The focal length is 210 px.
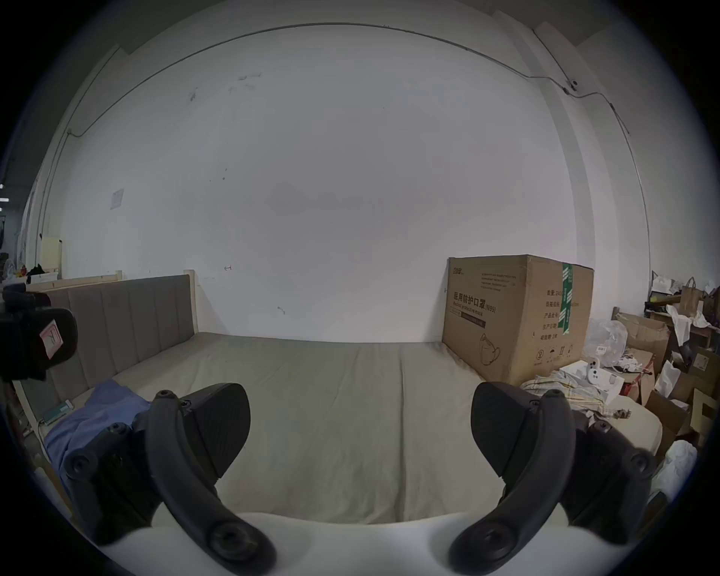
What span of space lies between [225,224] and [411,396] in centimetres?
124.9

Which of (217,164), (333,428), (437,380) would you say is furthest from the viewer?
(217,164)

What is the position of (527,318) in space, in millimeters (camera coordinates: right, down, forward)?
(560, 102, 564)

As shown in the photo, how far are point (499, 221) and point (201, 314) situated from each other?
1.92 meters

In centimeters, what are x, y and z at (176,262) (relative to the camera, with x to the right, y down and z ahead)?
(-116.5, -16.6, 101.5)

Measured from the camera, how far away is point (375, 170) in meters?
1.06

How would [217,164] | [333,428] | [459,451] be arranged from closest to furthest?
1. [459,451]
2. [333,428]
3. [217,164]

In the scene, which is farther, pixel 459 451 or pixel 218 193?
pixel 218 193

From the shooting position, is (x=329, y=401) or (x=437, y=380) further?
(x=437, y=380)

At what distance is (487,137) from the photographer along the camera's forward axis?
3.380 feet

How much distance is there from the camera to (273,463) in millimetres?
324

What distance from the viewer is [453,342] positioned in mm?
1034

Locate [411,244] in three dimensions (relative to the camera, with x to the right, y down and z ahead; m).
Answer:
(0.278, -0.239, 1.116)

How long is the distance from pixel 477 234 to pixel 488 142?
687 millimetres

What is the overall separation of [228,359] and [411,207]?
1.18 metres

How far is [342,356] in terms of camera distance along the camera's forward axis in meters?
0.93

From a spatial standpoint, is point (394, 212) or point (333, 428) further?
point (394, 212)

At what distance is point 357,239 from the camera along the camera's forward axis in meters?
1.09

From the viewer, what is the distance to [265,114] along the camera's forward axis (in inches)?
38.13

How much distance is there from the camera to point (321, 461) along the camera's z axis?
1.153 ft

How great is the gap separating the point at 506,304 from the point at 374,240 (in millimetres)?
710

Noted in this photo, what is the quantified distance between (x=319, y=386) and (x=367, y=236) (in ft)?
2.51

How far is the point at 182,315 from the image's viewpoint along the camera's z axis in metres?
0.91
